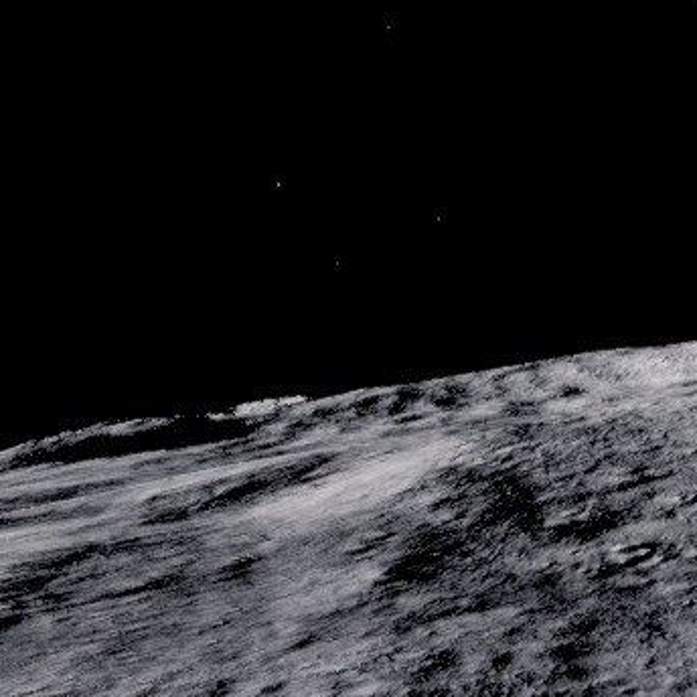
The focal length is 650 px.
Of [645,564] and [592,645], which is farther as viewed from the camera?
[645,564]

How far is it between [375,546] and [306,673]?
10.6m

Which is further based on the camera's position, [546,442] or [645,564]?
[546,442]

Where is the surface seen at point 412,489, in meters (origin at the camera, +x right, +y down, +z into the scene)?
(2.97, 6.95, 30.46)

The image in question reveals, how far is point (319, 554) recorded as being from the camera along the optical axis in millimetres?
20970

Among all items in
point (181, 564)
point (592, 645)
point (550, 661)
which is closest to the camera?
point (550, 661)

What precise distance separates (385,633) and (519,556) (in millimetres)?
6793

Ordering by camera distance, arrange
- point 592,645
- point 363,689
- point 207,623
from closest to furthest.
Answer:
point 363,689
point 592,645
point 207,623

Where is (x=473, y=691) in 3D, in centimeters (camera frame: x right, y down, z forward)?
(199, 551, 971)

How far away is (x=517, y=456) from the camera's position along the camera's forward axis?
34.9 meters

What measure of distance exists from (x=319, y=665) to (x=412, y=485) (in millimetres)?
20576

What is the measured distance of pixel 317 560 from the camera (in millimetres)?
20283

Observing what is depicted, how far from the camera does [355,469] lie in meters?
42.2

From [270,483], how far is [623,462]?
73.0ft

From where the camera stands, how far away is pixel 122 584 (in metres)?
19.0

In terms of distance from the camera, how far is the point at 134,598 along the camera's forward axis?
17.2 metres

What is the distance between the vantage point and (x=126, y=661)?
1211cm

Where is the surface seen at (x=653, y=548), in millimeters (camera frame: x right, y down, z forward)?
(8316, 5662, 17958)

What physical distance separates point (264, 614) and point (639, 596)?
28.3 ft

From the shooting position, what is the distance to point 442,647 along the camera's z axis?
11.9 metres

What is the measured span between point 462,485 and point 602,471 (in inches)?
230

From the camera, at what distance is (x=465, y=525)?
22.6m

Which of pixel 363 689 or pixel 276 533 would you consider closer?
pixel 363 689
